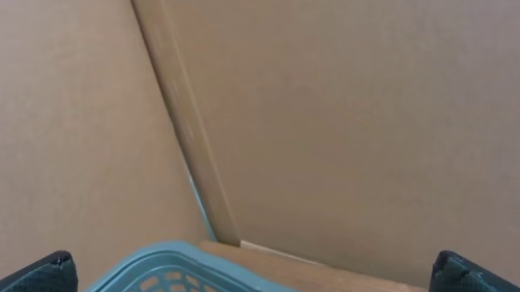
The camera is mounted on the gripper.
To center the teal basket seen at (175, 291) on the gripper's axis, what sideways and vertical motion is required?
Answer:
You'd move 10.3 centimetres to the left and 32.5 centimetres down.
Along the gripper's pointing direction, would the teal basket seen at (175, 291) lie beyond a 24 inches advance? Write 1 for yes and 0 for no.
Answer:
0
